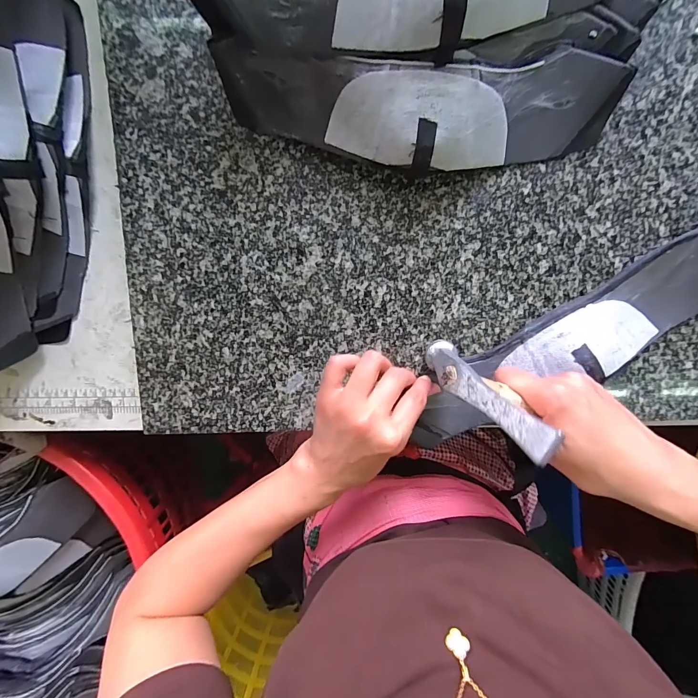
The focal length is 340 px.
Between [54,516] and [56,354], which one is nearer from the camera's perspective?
[56,354]

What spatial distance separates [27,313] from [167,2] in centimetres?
30.6

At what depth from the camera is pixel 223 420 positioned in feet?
1.103

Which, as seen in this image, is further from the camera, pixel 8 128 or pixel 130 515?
pixel 130 515

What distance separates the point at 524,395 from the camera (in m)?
0.255

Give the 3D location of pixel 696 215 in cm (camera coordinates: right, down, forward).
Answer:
(31.0, -11.9, 30.4)

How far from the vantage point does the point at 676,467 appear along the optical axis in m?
0.237

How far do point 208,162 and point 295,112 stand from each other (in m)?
0.092

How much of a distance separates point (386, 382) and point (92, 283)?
30.6cm

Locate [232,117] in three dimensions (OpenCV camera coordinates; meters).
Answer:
(-0.103, -0.205, 0.302)

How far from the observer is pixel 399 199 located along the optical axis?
0.309m

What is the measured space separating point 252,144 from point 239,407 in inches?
9.55

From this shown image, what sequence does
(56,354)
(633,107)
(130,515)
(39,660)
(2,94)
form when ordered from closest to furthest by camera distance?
(2,94), (633,107), (56,354), (130,515), (39,660)

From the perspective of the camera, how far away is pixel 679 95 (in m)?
0.292

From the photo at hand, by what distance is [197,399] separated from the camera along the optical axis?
0.334 metres

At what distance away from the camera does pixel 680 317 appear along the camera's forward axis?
311 mm

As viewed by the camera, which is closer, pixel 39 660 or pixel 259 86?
pixel 259 86

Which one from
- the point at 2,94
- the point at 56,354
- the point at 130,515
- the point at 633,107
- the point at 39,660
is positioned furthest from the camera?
the point at 39,660

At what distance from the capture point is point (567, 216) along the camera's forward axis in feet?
1.009

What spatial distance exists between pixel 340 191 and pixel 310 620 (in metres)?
0.334

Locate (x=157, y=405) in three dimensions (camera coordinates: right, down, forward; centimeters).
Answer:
(-18.8, 5.5, 33.5)

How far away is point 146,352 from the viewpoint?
1.079 ft

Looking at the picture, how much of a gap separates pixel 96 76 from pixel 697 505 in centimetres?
60.2
